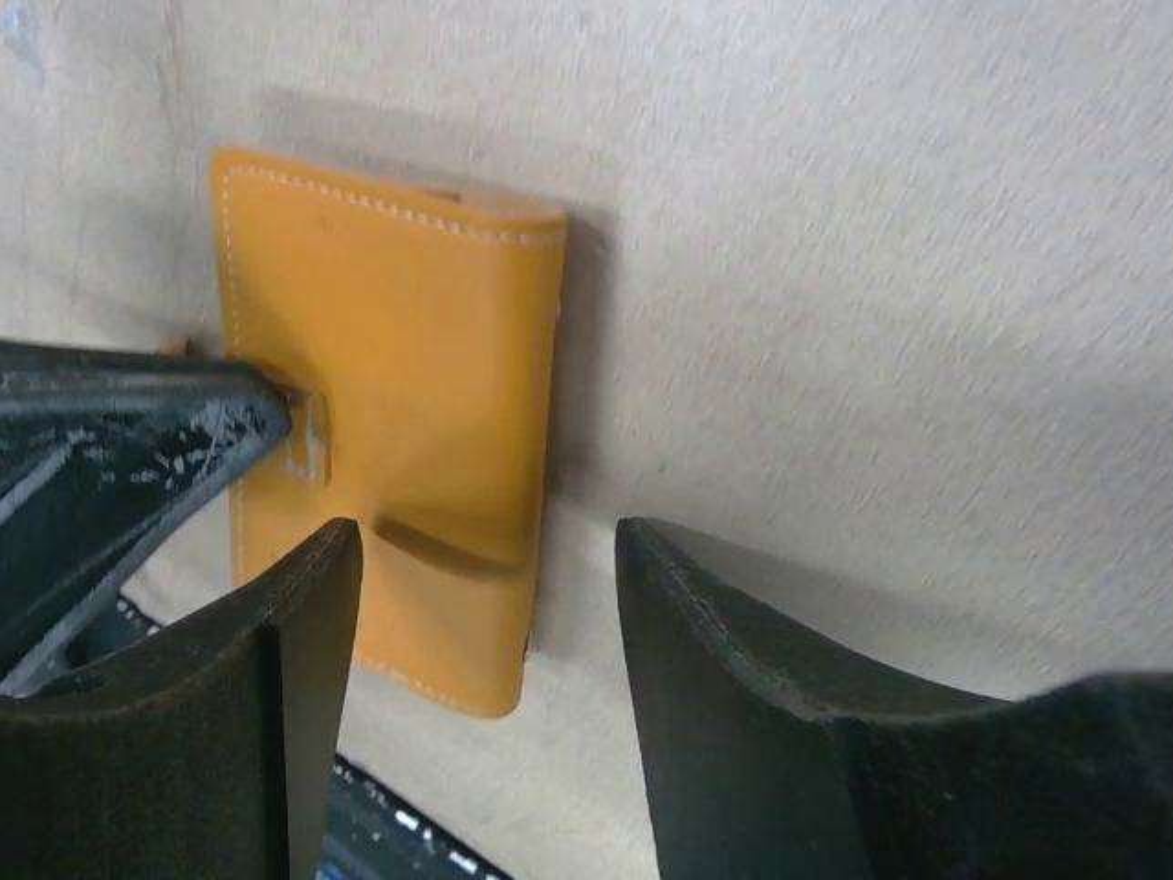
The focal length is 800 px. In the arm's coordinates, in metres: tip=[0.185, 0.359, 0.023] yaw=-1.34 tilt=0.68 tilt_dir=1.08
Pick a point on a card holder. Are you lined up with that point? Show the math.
Card holder: pixel (393, 422)
Where the gripper would land if lowered straight down: (488, 534)
Error right in the image ≈ -0.016 m
Error up in the image ≈ 0.021 m
Image right, in the arm's axes = (cos(yaw), sin(yaw)) = (cos(-1.34), sin(-1.34)) = (0.229, -0.973)
Image up, in the arm's axes = (-sin(yaw), cos(yaw)) = (0.973, 0.229)
Move = error right · image right + error up · image up = -0.016 · (0.229, -0.973) + 0.021 · (0.973, 0.229) = (0.017, 0.020) m
New position = tip + move = (0.185, 0.359) + (0.017, 0.020) = (0.202, 0.379) m
Length of the move = √(0.017² + 0.020²) = 0.026 m
Lined up (within 0.02 m)? 0.026 ≥ 0.02, so no
